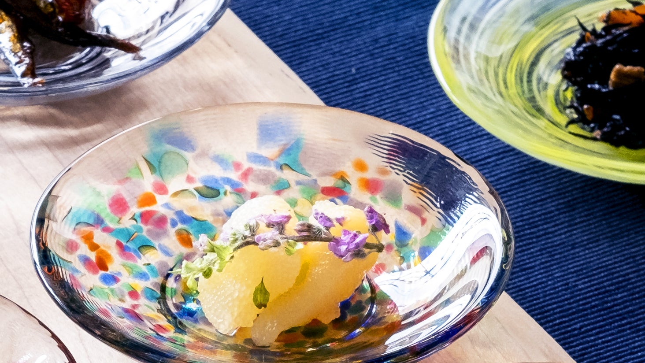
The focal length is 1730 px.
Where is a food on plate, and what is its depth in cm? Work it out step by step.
Position in the image: (283, 266)
Edge pixels: (188, 291), (388, 228)
Size in the image = √((388 − 188)² + (291 − 228)²) = 210 px
Physical size ≈ 4.3 cm
Depth = focal length × physical size / size in the image = 1730 × 4.3 / 210 = 35.4 cm
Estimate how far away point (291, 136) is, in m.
0.393
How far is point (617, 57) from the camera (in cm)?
44.6
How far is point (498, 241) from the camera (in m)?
0.362
